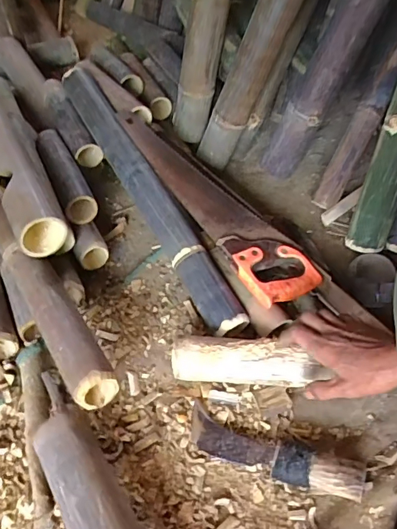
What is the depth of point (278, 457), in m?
0.585
